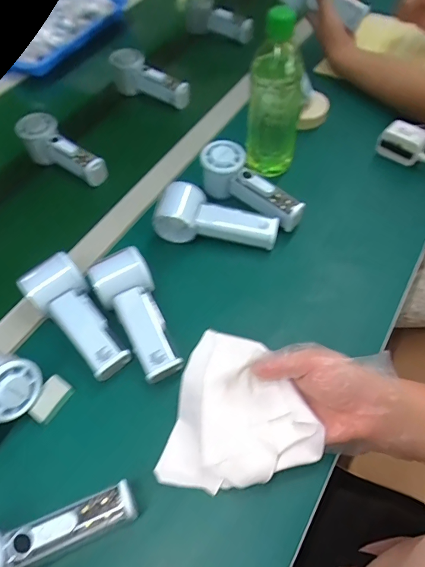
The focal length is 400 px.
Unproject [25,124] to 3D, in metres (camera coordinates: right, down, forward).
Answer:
(-0.284, -0.241, 0.603)

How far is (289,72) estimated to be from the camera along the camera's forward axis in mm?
460

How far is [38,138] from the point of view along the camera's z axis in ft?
1.958

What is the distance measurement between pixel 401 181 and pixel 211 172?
1.106 feet

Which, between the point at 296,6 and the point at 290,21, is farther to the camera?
the point at 296,6

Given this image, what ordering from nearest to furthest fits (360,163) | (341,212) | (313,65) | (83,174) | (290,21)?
1. (290,21)
2. (83,174)
3. (360,163)
4. (313,65)
5. (341,212)

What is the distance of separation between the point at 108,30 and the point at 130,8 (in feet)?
0.214

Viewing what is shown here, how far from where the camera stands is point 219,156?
52.5cm

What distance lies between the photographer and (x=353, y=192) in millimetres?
751

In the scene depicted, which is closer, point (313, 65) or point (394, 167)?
point (394, 167)

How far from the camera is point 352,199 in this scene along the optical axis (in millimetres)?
772

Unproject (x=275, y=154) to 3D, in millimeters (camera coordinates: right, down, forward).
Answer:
(91, -187, 579)

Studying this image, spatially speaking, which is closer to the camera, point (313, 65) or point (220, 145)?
point (220, 145)

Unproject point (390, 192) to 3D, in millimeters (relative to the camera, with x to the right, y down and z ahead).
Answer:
(315, -161, 704)

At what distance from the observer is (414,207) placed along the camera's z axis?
2.372 feet

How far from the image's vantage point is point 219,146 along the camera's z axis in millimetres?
525

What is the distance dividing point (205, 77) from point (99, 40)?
24.3 centimetres

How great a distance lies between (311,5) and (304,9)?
1.19 inches

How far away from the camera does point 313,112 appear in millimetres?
654

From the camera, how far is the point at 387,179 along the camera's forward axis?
0.664 metres

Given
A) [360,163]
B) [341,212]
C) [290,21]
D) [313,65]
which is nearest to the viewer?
[290,21]

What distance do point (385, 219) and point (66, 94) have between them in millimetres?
679

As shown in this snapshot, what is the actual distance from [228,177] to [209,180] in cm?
3.7
